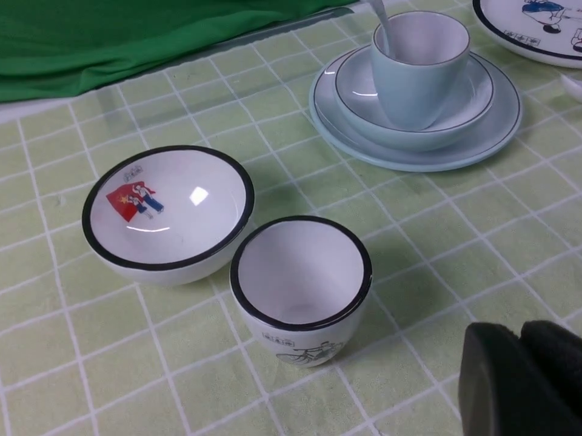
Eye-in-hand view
i need the depth for pixel (404, 126)
[m]
0.438 metres
Can you tell me whether pixel (2, 403) or pixel (66, 288) is closer to the camera?
pixel (2, 403)
Are the camera and pixel (223, 218) separated by more than 0.18 metres? (yes/no)
yes
Which of these is closer to the viewer: pixel (368, 416) or pixel (439, 19)?
pixel (368, 416)
Tell me the distance from the viewpoint to pixel (402, 320). [m]
0.352 metres
Between pixel (223, 218) and pixel (2, 403), what's the distance? [m]
0.176 metres
